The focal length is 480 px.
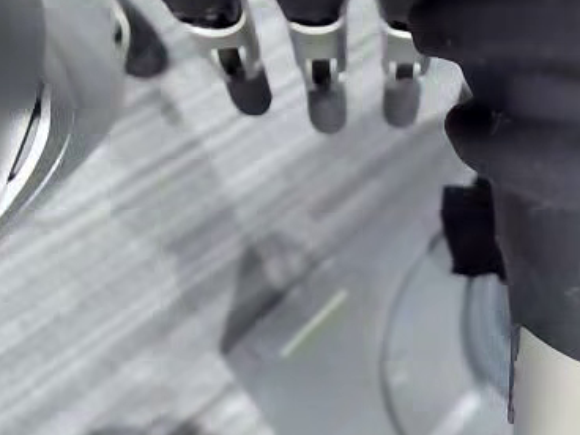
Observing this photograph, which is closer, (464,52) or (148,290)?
(464,52)

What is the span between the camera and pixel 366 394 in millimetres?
367

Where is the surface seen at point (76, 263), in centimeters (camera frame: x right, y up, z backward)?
(-23.2, -5.1, -58.4)

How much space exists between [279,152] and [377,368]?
1.136 feet

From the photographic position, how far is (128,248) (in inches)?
23.57

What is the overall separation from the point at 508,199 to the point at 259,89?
0.413 ft

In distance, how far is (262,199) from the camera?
64.1cm

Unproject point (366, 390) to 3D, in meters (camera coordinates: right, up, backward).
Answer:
(0.060, -0.134, -0.371)

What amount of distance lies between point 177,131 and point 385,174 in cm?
28.9

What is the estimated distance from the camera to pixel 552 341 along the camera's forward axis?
0.07 meters

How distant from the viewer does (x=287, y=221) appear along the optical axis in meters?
0.65

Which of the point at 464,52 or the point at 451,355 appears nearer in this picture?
the point at 464,52

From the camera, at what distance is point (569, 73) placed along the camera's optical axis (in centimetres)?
4.8

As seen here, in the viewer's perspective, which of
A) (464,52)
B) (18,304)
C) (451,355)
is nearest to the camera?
(464,52)

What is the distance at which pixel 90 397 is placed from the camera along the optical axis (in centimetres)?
59.3

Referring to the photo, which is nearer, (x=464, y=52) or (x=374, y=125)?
(x=464, y=52)

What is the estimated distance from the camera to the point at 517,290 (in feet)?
0.23

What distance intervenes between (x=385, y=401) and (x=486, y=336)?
0.09 metres

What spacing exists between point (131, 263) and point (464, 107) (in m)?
0.57

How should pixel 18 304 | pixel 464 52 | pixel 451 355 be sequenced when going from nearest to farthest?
pixel 464 52 < pixel 451 355 < pixel 18 304

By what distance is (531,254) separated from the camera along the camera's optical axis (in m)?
0.06

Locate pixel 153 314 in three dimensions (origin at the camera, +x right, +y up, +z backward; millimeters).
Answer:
(-157, -114, -608)
